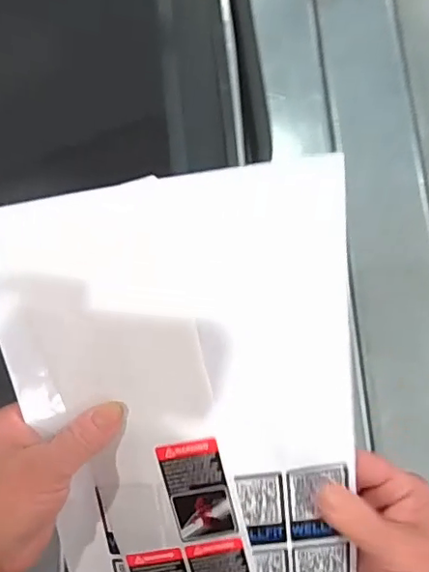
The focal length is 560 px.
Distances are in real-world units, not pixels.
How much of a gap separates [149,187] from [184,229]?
0.080ft

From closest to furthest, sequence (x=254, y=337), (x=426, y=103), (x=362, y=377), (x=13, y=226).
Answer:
(x=13, y=226)
(x=254, y=337)
(x=362, y=377)
(x=426, y=103)

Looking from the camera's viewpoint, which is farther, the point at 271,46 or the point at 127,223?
the point at 271,46

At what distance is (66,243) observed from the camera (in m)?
0.269

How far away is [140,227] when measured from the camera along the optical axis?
275mm

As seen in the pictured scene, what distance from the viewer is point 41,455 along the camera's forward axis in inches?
10.42

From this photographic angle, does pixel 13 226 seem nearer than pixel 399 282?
Yes

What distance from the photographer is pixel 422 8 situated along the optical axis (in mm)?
814

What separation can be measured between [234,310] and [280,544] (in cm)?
14.4

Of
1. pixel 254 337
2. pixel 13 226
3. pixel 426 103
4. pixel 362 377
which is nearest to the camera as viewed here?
pixel 13 226

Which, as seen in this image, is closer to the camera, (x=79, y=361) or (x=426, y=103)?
(x=79, y=361)

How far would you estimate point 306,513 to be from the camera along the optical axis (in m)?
0.305

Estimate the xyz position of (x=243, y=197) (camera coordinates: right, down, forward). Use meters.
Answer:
(0.013, -0.038, 0.275)

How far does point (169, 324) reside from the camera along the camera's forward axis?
284mm

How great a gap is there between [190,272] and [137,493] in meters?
0.129

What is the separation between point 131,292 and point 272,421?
101 mm

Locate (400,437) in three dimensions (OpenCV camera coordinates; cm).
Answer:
(18.5, 15.3, 54.9)

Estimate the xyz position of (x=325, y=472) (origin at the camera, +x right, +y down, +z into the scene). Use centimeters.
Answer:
(6.2, 10.5, 30.3)

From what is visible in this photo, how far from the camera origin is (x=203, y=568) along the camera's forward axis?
1.021 ft

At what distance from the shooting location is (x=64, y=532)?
1.018 ft

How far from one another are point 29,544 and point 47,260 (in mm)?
141

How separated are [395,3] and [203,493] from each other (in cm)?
73.3

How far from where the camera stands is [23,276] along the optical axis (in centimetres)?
26.5
